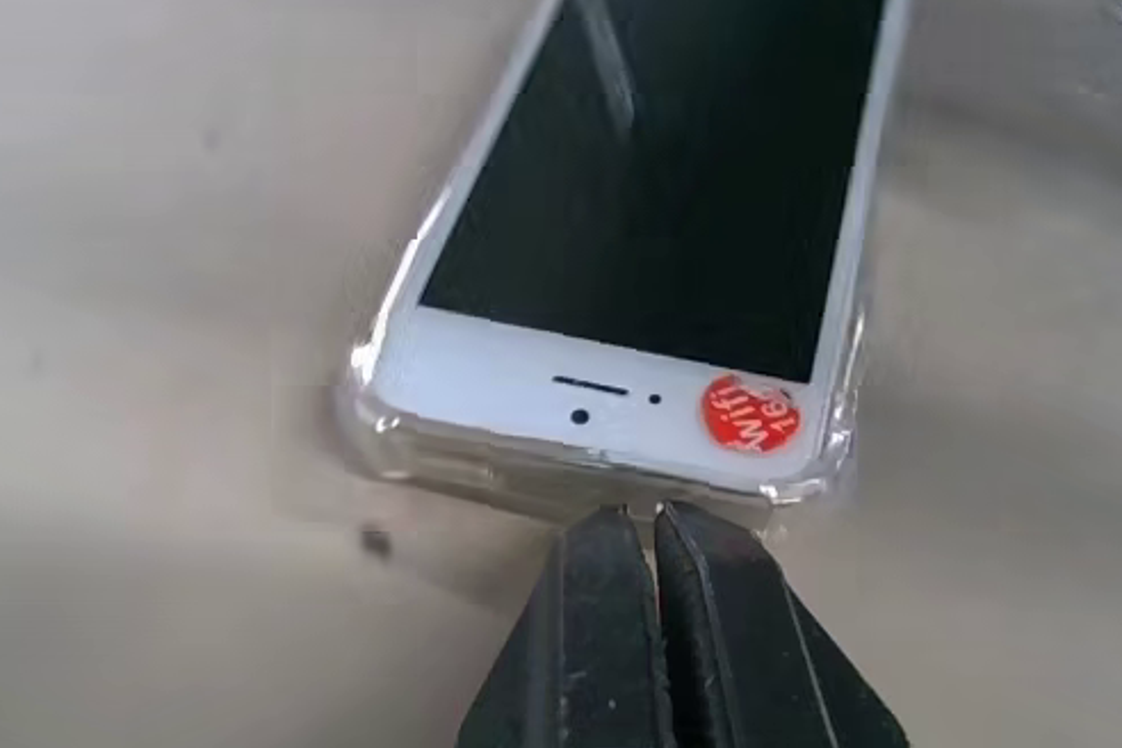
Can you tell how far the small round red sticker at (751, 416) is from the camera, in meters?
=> 0.108
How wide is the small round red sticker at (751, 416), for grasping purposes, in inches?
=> 0.5
